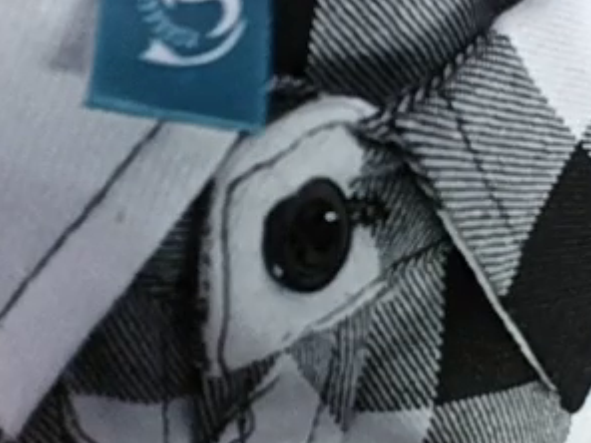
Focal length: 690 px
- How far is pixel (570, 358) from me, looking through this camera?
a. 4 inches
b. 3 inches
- a. 4 inches
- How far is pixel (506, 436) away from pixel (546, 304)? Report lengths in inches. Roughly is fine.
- 1 inch.
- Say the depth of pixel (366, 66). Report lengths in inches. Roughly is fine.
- 4 inches.
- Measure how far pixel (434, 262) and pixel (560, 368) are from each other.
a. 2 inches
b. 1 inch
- b. 1 inch
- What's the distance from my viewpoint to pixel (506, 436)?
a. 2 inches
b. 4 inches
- b. 4 inches
